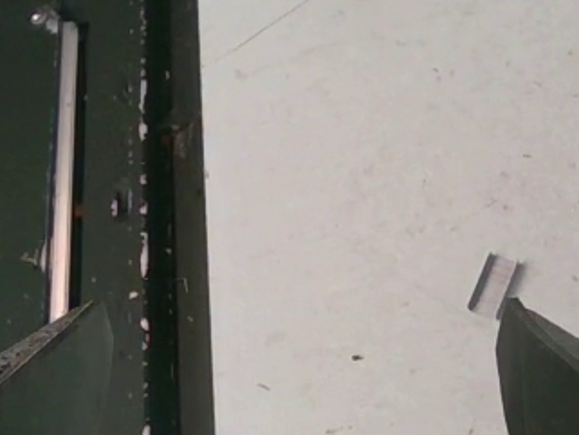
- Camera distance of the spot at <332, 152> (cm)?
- 38.0 centimetres.
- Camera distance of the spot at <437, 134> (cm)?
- 36.1 centimetres.
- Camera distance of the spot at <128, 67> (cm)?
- 45.3 centimetres.
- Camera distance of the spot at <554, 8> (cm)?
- 36.0 centimetres.
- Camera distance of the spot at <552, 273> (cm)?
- 31.6 centimetres.
